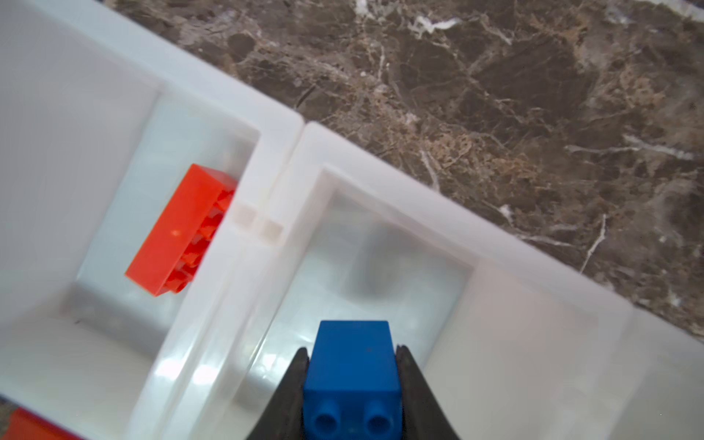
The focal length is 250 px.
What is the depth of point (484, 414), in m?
0.099
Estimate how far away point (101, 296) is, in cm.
15.6
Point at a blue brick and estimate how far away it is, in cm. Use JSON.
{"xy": [353, 385], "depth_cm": 7.2}
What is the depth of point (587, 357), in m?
0.080
